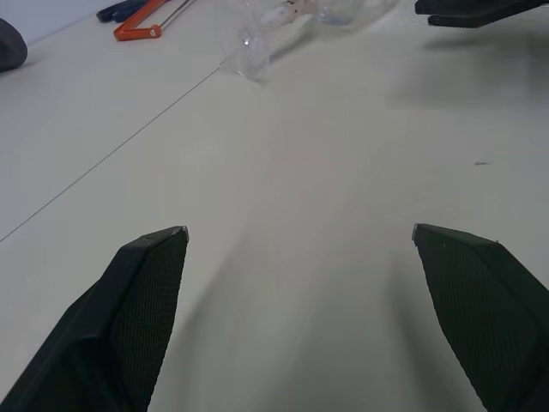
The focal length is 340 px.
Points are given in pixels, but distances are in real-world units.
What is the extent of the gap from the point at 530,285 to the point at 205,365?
0.10 meters

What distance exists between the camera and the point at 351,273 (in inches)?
5.26

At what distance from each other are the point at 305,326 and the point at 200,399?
0.04m

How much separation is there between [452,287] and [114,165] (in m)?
0.21

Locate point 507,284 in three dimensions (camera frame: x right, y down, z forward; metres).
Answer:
(0.045, 0.015, 0.065)

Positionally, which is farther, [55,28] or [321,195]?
[55,28]

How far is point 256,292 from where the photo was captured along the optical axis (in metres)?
0.14

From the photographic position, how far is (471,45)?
0.792 feet

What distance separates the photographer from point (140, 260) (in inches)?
2.84

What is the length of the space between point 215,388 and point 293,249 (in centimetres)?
6.3

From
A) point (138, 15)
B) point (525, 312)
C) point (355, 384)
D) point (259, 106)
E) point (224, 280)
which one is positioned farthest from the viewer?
point (138, 15)

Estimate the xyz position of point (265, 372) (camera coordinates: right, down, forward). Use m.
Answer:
(-0.003, 0.057, 0.116)

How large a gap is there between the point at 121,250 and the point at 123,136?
0.644 ft

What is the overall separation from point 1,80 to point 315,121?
408 mm

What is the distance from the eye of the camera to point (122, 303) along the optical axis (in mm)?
62

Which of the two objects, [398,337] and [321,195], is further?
[321,195]

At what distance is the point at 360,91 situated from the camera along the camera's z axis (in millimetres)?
229

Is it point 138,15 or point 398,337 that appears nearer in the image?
point 398,337

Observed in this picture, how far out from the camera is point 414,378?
0.10m

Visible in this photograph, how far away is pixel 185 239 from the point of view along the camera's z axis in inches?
4.24

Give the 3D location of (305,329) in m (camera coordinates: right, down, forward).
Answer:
(0.011, 0.044, 0.124)

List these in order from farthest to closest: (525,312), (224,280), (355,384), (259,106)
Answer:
(259,106) → (224,280) → (355,384) → (525,312)

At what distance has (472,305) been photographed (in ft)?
0.24
